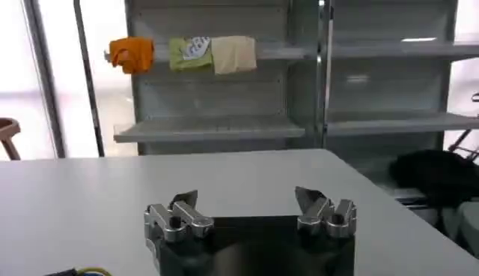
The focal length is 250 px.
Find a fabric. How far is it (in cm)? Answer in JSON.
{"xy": [190, 50], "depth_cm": 105.8}
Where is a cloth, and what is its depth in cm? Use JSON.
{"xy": [132, 50], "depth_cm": 103.1}
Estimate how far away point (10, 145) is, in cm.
139.3
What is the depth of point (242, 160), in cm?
55.6
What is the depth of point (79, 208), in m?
0.363
